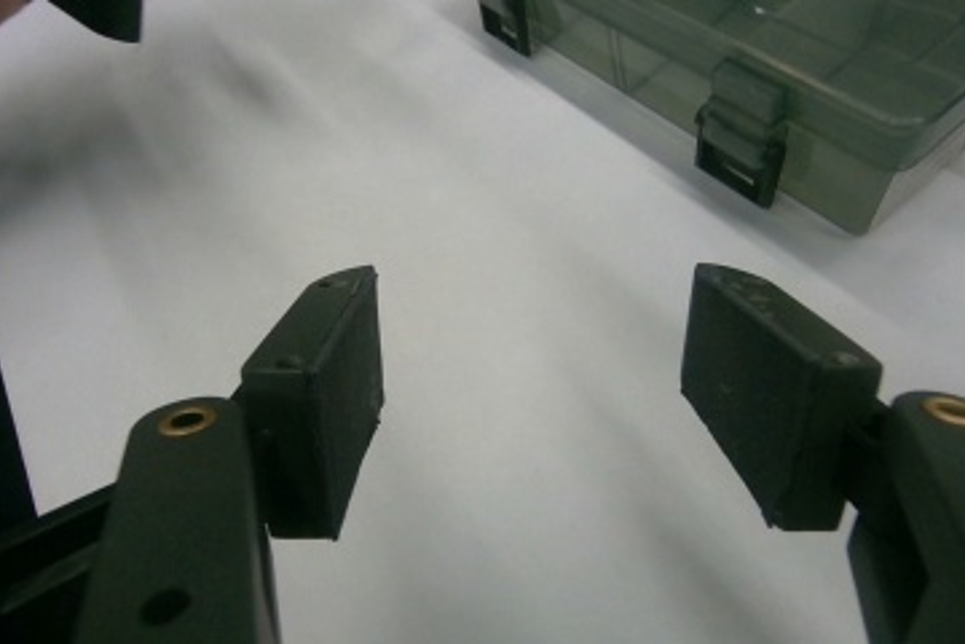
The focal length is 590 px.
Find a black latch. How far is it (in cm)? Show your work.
Position in the image: (741, 154)
Endpoints: (698, 123), (785, 143)
Apparent size = sqrt((785 - 698)^2 + (143 - 123)^2) = 89 px
Actual size: about 2.5 cm
Distance from the camera = focal length * actual size / apparent size = 590 * 2.5 / 89 = 16.6 cm
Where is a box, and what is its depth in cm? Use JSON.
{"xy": [834, 95], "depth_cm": 13.7}
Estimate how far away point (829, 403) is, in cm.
7.3
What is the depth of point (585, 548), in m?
0.148
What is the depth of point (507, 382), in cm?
17.5
